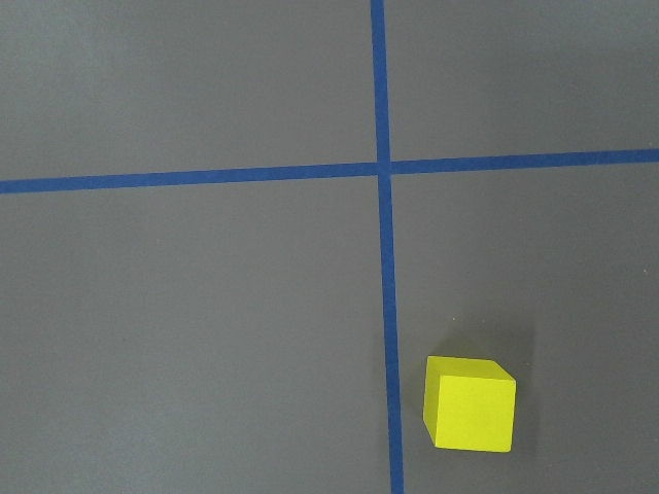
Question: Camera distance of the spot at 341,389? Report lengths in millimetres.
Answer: Approximately 370 millimetres

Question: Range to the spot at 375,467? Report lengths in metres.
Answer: Approximately 0.371 metres

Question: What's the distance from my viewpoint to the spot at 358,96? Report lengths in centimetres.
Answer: Approximately 36.0 centimetres

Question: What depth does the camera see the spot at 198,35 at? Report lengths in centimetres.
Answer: Approximately 36.2 centimetres

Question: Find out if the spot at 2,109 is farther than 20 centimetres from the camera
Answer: Yep

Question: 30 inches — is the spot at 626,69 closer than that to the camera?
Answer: Yep

